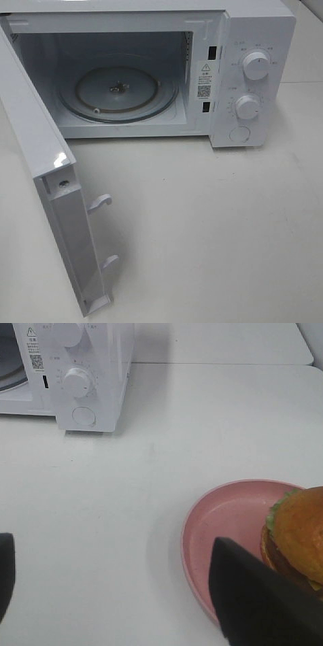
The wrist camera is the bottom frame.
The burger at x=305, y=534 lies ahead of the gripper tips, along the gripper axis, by 6.0 inches.
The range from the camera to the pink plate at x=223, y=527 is 16.0 inches.
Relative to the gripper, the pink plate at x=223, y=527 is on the right.
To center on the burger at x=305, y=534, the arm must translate right.
